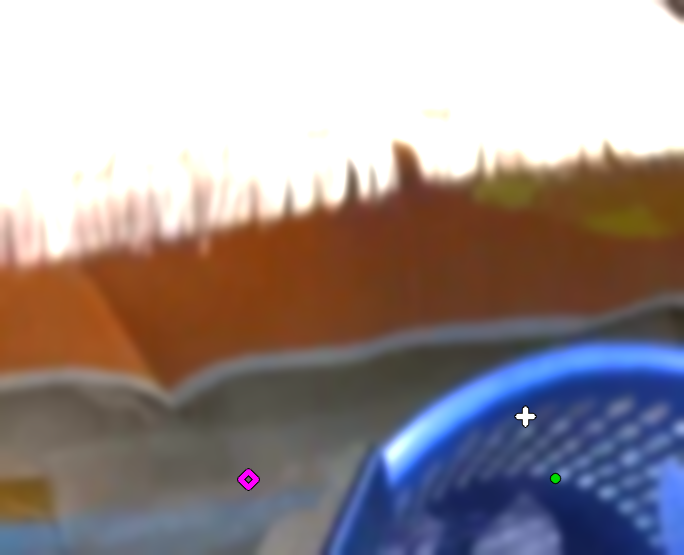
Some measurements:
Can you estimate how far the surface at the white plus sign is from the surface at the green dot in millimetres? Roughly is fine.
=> 157 millimeters
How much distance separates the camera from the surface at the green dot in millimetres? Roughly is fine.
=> 377 millimeters
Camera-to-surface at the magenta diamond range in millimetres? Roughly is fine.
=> 443 millimeters
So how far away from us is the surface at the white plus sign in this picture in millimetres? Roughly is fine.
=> 249 millimeters
